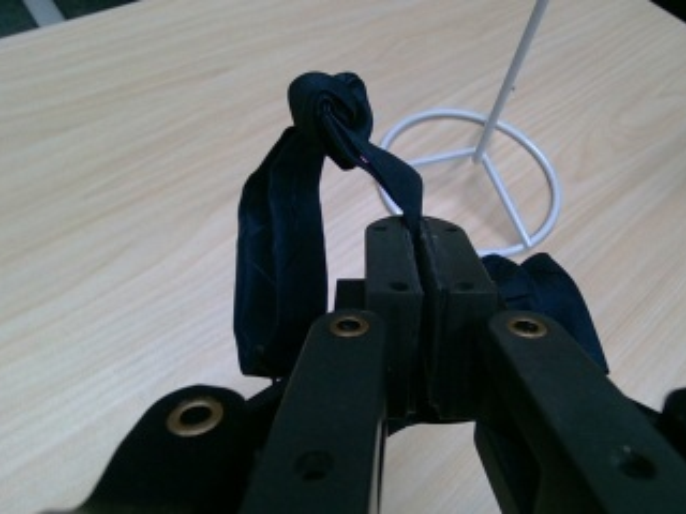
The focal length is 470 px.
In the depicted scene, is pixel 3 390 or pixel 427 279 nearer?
pixel 427 279

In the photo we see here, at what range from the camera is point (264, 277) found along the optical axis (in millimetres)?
121

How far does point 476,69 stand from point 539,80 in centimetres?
5.8

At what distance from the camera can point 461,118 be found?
0.370 meters

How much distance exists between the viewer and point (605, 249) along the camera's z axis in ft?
1.029

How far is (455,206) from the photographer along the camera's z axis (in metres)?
0.321

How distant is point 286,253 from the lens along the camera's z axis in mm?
118

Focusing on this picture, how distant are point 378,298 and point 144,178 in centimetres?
27.5

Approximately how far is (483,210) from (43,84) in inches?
13.02

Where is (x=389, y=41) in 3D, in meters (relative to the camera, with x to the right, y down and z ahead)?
(0.042, -0.193, 0.414)

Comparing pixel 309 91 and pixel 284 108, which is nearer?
pixel 309 91

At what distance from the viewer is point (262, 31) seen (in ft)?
1.339

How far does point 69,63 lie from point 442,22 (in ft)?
1.046

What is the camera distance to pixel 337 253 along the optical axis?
296 millimetres

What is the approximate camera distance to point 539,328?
75 millimetres

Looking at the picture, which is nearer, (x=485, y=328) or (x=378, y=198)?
(x=485, y=328)

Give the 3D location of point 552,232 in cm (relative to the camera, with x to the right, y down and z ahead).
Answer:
(14.8, -1.7, 31.8)
